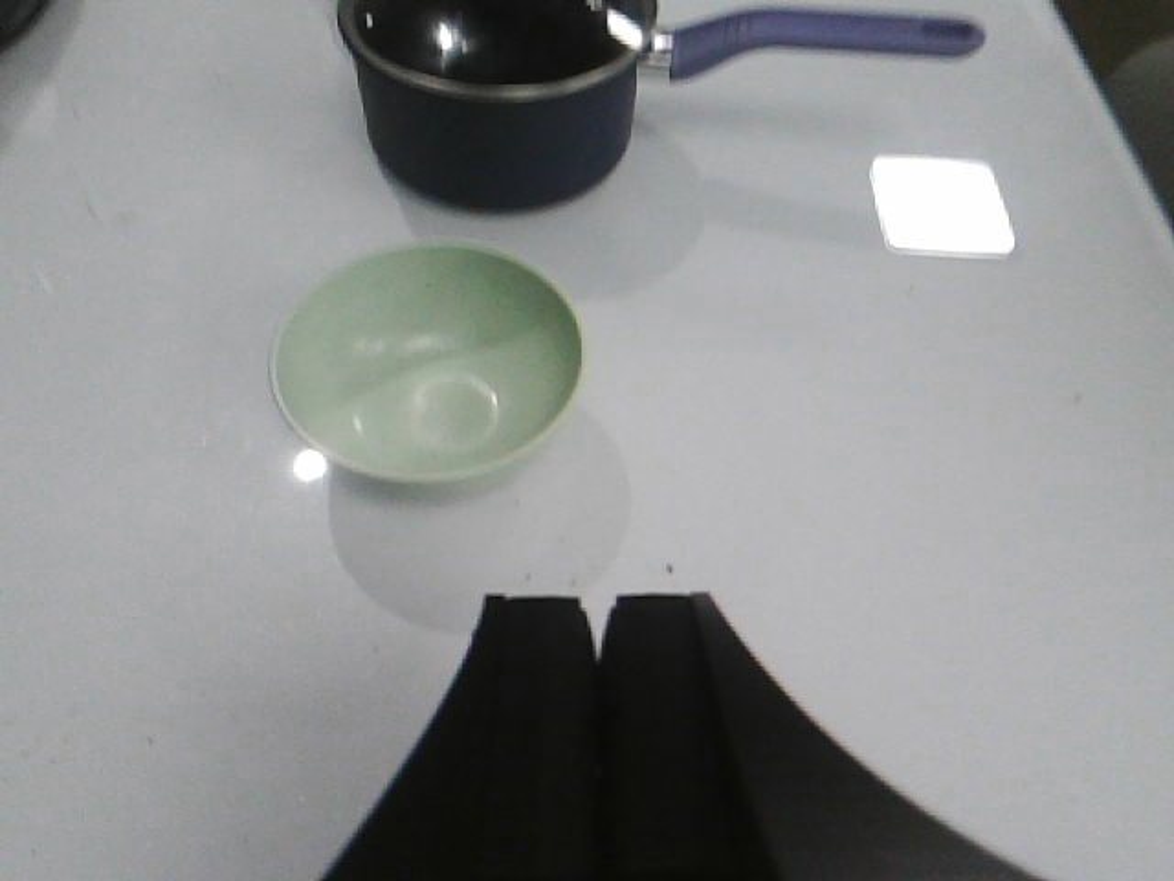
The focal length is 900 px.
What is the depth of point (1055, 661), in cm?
39.6
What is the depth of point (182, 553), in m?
0.399
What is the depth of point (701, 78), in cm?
62.0
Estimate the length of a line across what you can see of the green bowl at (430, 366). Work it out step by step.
Real size ≈ 13.5 cm
Opposite edges: (272, 364), (580, 364)
Size in the image = 580 − 272 = 308 px
